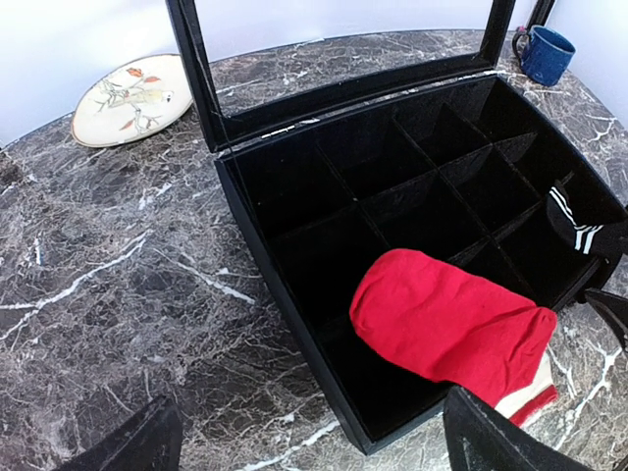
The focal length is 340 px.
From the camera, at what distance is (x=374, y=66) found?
0.453 m

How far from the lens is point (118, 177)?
35.4 cm

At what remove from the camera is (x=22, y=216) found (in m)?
0.330

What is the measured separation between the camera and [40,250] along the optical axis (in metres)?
0.307

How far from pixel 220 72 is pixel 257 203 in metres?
0.260

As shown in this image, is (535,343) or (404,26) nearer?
(535,343)

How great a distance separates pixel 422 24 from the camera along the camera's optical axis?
1.781 feet

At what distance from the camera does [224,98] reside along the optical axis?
1.363 ft

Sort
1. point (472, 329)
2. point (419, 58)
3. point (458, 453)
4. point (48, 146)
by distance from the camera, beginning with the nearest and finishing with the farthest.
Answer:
point (458, 453), point (472, 329), point (48, 146), point (419, 58)

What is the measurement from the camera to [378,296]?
222 millimetres

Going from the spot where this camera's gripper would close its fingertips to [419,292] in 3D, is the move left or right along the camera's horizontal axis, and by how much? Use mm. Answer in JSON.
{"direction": "right", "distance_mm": 77}

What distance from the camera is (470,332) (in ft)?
0.667

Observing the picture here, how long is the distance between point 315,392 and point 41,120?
0.586 meters

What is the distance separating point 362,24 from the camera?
51.4cm

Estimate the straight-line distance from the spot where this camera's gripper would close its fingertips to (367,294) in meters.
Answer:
0.135

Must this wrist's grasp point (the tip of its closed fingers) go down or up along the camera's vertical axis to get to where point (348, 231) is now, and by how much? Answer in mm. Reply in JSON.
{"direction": "up", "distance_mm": 59}

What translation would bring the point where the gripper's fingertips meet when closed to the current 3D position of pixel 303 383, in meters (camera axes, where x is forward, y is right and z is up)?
(0.159, -0.004, -0.062)

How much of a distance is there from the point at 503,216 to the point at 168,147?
1.226ft

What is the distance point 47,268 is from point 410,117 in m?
0.426

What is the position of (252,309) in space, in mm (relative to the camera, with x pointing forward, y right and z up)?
(281, -45, -62)

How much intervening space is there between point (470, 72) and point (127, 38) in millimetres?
474

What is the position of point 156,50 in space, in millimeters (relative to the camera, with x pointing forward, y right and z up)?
(433, -232, 289)

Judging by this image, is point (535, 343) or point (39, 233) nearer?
point (535, 343)

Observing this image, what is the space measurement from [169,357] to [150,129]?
274 millimetres

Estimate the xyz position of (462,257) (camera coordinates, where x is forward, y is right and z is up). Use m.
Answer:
(0.247, 0.124, -0.016)

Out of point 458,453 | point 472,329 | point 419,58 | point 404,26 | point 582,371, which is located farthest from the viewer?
point 404,26

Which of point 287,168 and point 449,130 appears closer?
point 287,168
